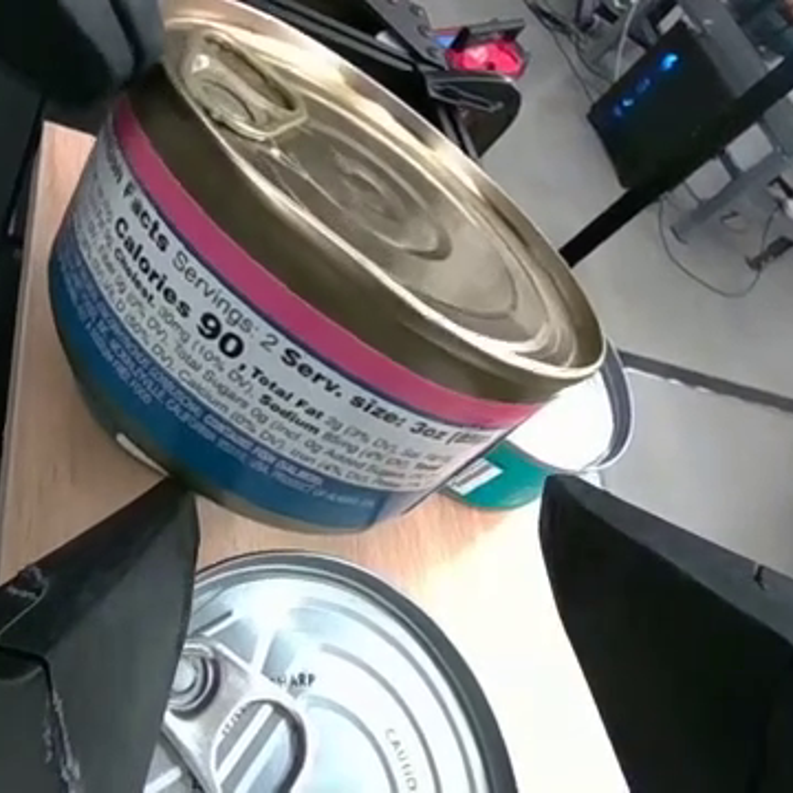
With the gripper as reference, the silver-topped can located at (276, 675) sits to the left.
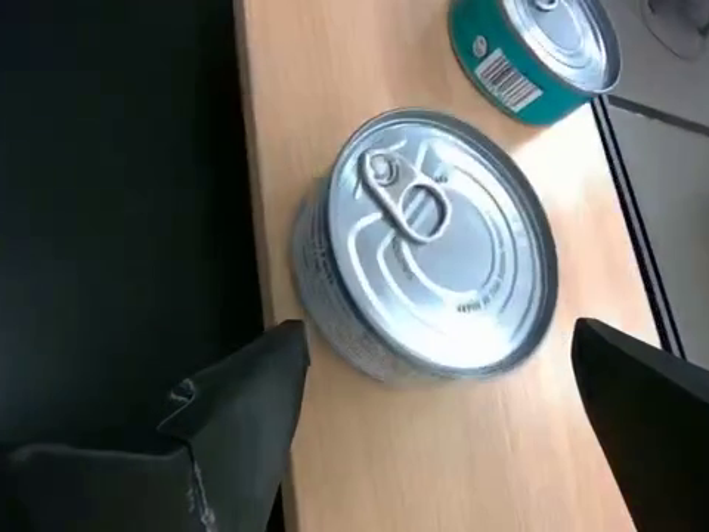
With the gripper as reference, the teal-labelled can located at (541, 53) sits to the right.
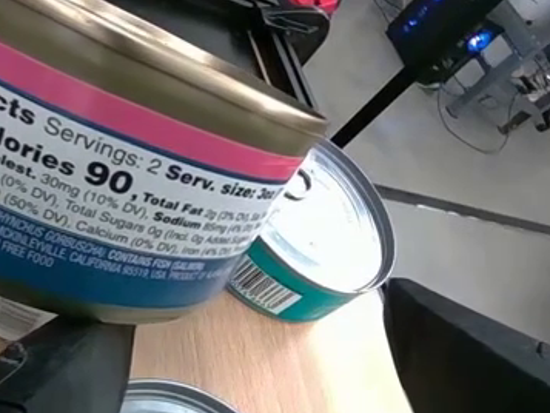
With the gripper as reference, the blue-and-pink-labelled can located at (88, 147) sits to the left.
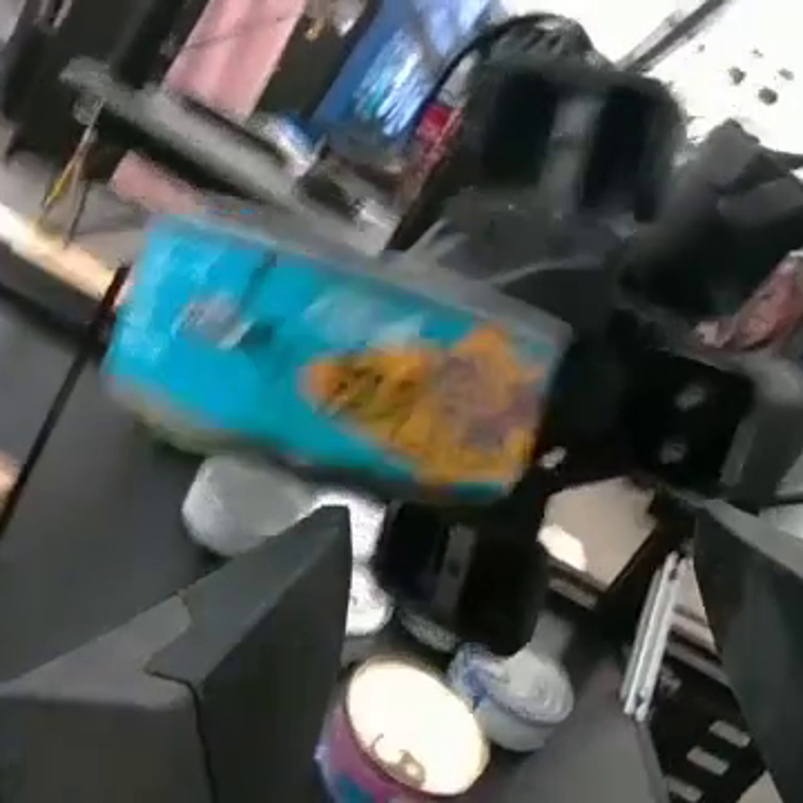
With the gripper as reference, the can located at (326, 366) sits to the left.
